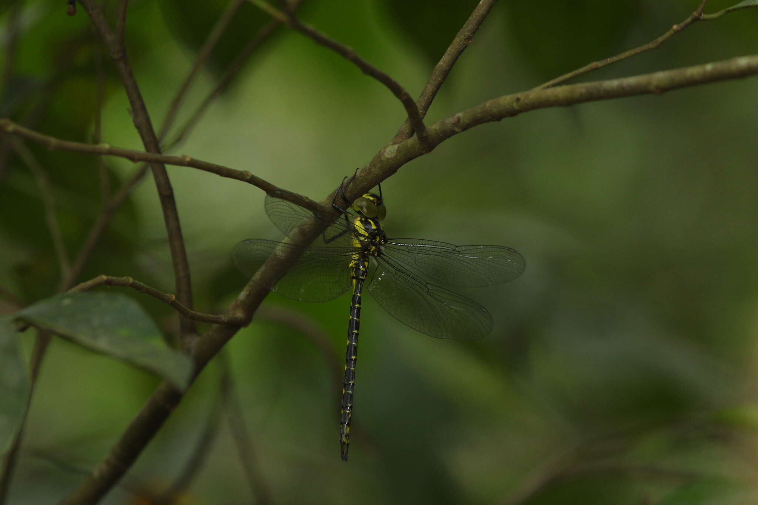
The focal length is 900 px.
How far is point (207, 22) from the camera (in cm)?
33.9
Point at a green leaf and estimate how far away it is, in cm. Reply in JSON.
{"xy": [110, 332], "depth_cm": 20.9}
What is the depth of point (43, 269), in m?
0.360
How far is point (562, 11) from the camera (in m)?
0.314
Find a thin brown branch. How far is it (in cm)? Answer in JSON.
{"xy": [157, 295], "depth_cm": 24.3}
